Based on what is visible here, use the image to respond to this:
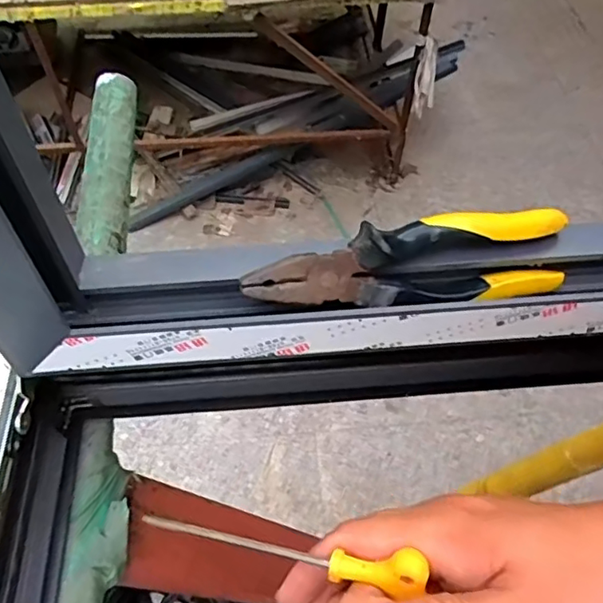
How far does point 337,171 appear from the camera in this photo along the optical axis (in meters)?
2.302

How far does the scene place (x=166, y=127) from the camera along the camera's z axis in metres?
2.460

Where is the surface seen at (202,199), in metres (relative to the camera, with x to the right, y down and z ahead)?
(-0.383, -0.395, 2.239)

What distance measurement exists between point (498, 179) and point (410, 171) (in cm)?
34.0

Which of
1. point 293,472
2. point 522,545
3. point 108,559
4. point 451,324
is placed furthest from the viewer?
point 293,472

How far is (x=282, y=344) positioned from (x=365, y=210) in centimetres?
190.6

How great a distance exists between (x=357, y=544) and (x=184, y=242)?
1.906 metres

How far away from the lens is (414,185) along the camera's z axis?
2237 mm

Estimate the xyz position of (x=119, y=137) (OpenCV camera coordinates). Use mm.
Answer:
(-217, -195, 691)

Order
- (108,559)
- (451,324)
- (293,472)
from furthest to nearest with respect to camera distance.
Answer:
(293,472) → (108,559) → (451,324)

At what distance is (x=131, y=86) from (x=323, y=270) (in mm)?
551

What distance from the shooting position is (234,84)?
8.910 feet

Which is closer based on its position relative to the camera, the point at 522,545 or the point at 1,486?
the point at 522,545

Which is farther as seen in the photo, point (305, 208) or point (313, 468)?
point (305, 208)

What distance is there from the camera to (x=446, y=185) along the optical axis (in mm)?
2195

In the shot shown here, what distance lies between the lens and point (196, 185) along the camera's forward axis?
222.9 centimetres

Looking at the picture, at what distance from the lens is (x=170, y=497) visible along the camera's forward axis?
1.713 ft

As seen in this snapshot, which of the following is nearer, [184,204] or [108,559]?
[108,559]

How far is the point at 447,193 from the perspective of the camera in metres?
2.172

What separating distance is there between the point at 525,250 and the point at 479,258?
29 millimetres

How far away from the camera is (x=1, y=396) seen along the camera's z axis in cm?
39.0

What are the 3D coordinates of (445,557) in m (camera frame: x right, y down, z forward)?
(0.065, 0.115, 0.262)

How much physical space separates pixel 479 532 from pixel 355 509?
131.3 centimetres
